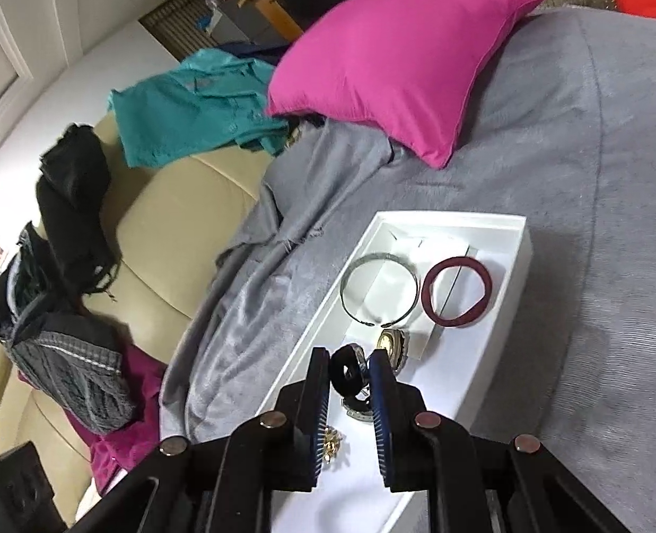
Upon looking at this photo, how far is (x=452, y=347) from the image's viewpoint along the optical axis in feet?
0.68

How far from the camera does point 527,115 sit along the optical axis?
0.31 m

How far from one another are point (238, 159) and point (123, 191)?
0.883 ft

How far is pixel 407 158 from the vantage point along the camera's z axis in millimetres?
427

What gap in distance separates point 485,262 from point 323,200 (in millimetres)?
297

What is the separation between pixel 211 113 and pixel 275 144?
18.7 centimetres

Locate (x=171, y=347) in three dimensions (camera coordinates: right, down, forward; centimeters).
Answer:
(-28.5, 14.3, 52.7)

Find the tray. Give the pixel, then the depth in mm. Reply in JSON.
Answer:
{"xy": [515, 269], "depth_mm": 179}

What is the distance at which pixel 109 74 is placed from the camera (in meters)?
2.79

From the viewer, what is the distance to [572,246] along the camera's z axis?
0.623 ft

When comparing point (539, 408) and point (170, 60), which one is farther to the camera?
point (170, 60)

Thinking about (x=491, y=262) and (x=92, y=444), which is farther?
(x=92, y=444)

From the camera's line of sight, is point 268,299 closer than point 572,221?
No

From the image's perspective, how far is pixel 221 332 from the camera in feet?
1.43

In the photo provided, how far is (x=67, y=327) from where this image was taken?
0.45m

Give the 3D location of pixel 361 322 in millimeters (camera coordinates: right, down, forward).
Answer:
(25, 43, 244)

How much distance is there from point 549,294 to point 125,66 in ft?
14.95

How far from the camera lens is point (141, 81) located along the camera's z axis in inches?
24.75
